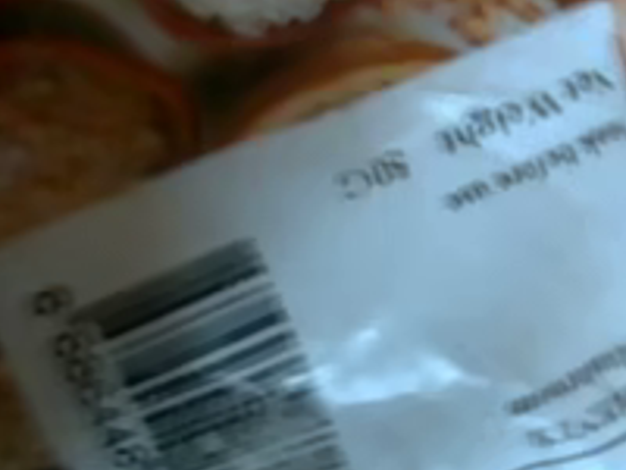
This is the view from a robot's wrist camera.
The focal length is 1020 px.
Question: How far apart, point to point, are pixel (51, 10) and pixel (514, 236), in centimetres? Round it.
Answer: The real-world distance between pixel (51, 10) and pixel (514, 236) is approximately 4 cm.

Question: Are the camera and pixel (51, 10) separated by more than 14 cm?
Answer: no

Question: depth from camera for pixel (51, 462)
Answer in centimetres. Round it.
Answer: Pixel (51, 462) lies at roughly 9 cm from the camera.

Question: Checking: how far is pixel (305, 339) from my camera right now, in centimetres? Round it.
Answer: The depth of pixel (305, 339) is 9 cm.

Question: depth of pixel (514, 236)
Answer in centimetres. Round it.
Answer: The depth of pixel (514, 236) is 9 cm.

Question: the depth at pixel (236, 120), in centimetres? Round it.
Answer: The camera sees pixel (236, 120) at a depth of 8 cm.

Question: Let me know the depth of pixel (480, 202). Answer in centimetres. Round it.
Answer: The z-distance from the camera to pixel (480, 202) is 9 cm.

